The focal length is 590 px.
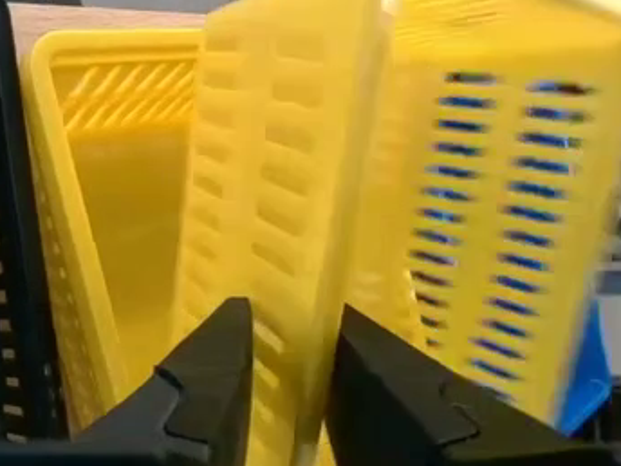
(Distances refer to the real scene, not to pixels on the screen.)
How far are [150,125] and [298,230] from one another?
12.5cm

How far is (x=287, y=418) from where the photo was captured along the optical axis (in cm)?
9.6

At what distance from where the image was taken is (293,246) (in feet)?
0.318

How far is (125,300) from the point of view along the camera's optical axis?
193mm

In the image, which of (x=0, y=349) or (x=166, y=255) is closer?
(x=0, y=349)

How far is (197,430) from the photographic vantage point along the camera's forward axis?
0.195 feet

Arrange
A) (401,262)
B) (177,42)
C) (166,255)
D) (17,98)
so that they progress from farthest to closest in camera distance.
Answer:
1. (166,255)
2. (401,262)
3. (177,42)
4. (17,98)

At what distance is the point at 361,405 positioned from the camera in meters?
0.080

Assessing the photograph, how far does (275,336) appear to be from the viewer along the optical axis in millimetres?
99

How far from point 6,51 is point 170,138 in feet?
0.272

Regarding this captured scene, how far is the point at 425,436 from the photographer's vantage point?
0.062 m

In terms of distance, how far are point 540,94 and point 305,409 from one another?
0.114 m

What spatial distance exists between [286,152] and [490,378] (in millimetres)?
110

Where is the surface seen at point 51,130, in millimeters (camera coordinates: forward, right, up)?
(133, -62, 24)

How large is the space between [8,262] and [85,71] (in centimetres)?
5.5

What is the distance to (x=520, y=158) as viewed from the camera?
0.170m

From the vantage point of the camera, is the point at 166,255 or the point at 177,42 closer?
the point at 177,42

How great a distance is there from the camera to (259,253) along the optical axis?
104 millimetres

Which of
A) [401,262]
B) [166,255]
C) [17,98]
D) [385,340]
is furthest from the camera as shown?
[166,255]

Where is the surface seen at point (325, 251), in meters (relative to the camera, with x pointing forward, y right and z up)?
(0.091, 0.002, -0.003)

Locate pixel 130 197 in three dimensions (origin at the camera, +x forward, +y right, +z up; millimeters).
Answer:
(201, -64, 12)
